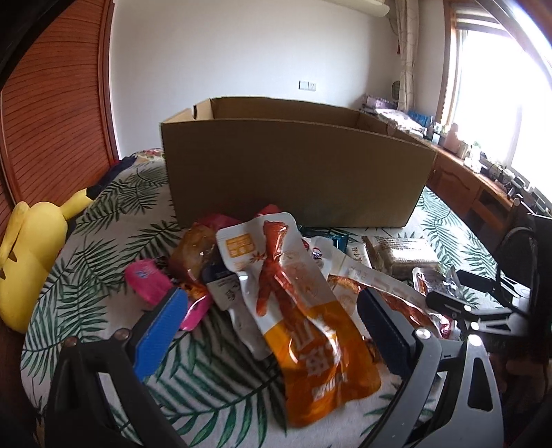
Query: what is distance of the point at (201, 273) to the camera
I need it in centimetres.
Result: Approx. 16.0cm
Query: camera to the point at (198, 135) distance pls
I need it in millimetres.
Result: Approx. 162mm
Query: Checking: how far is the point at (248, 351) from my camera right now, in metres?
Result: Approx. 0.135m
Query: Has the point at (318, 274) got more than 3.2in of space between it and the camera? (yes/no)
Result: Yes
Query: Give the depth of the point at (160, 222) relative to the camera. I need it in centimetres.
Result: Approx. 23.6cm
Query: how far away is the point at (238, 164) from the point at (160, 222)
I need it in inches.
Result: Approx. 5.1in
